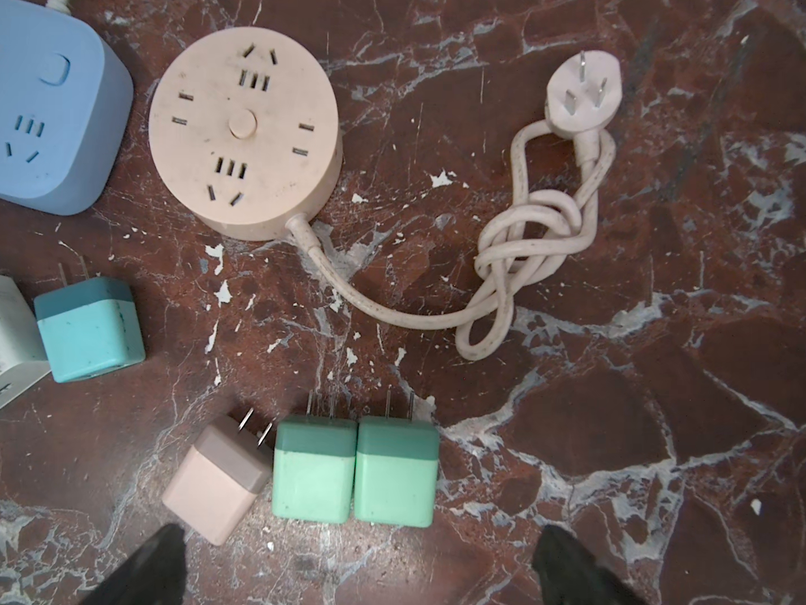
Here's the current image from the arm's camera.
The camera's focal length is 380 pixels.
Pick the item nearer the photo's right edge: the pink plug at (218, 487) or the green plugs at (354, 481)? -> the green plugs
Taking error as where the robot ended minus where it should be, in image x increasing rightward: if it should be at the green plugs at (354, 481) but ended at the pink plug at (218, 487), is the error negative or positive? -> negative
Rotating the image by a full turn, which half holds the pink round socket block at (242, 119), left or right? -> left
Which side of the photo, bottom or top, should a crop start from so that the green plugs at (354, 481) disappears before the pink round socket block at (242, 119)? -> bottom
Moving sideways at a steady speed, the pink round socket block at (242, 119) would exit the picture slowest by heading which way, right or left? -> right
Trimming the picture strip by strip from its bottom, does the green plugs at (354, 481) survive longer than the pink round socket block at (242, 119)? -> no
